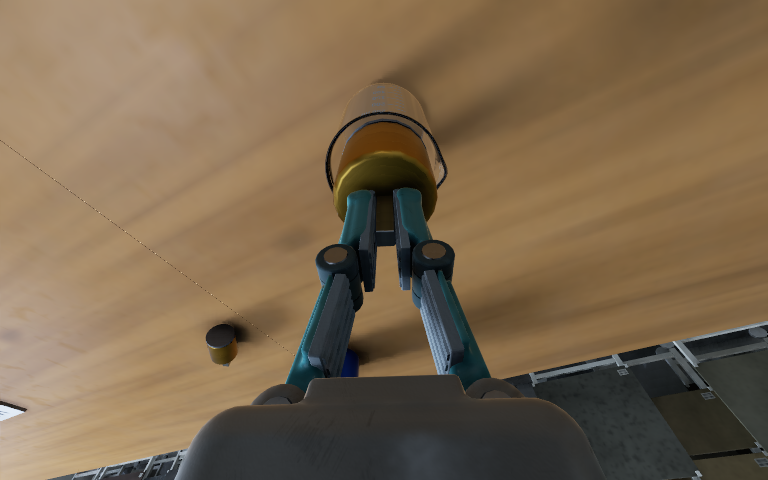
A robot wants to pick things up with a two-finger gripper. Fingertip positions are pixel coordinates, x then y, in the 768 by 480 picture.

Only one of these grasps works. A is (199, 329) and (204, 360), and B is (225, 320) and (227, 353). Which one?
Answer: B

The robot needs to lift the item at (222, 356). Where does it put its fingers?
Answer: [[198, 333], [256, 343]]

